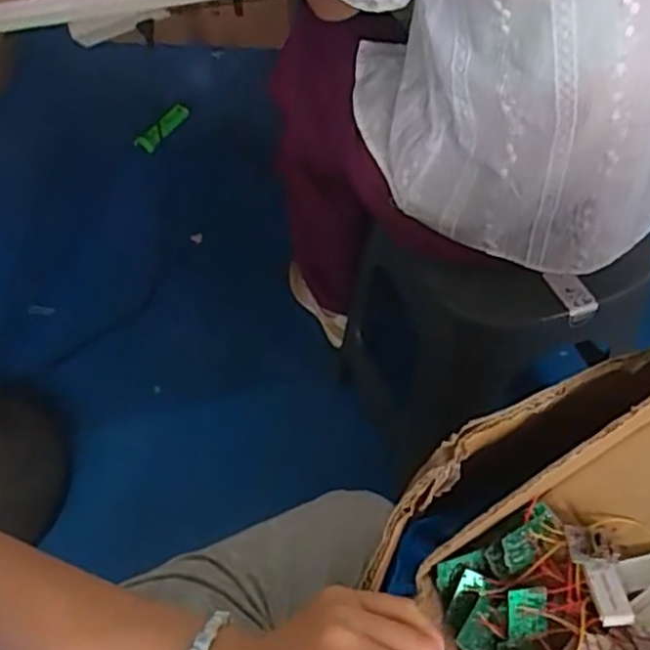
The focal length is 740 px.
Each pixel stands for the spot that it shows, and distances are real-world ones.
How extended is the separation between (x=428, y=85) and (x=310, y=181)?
0.520 metres

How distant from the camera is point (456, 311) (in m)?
0.966

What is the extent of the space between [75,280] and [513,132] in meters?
1.703

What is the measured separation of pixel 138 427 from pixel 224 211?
803 mm

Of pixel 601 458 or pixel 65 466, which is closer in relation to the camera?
pixel 601 458

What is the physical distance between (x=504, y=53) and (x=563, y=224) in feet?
0.735

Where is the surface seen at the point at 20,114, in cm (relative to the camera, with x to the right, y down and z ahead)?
(-82.4, -56.8, 203.5)

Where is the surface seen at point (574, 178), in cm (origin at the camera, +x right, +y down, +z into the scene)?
(24.8, -14.5, 72.8)

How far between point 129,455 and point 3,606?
1.050 m

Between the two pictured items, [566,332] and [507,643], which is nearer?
[507,643]

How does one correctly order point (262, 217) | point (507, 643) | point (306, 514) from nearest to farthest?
point (507, 643)
point (306, 514)
point (262, 217)

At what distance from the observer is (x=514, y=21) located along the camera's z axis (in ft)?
2.079

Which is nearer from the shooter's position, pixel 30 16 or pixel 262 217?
pixel 30 16

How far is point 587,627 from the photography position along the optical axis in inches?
18.71

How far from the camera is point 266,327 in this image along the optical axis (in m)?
1.514

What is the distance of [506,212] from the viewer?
79.6 cm

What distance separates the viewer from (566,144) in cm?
68.7

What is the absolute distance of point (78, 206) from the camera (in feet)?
6.978

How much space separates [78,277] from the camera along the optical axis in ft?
7.099

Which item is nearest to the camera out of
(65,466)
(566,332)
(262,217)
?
(566,332)

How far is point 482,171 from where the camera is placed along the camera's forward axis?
0.781m

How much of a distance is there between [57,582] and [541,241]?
61.5cm

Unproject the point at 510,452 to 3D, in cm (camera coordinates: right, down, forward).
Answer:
(14.2, 9.7, 56.0)
